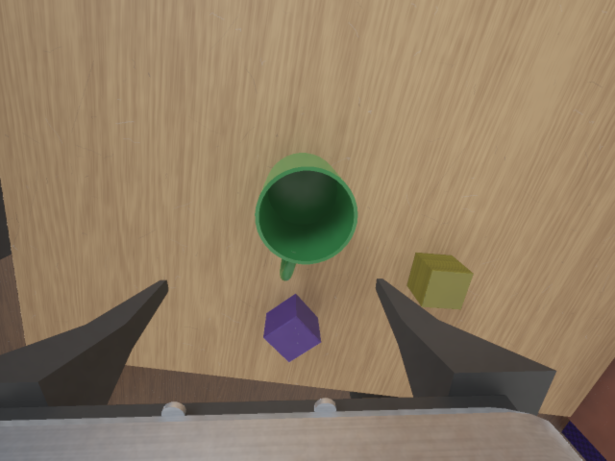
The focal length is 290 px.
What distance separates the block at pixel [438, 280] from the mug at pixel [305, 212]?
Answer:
roughly 15.9 cm
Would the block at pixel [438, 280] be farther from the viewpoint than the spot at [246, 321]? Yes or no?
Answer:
no
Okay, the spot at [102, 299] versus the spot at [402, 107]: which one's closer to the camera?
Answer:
the spot at [402, 107]
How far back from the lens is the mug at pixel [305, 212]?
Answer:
roughly 31.6 cm
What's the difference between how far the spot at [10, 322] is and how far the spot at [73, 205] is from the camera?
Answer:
roughly 78.4 cm
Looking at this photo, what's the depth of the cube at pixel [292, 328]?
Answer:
roughly 31.8 cm
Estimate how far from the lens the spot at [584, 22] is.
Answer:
roughly 26.8 cm
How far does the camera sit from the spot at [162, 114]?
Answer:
roughly 27.8 cm
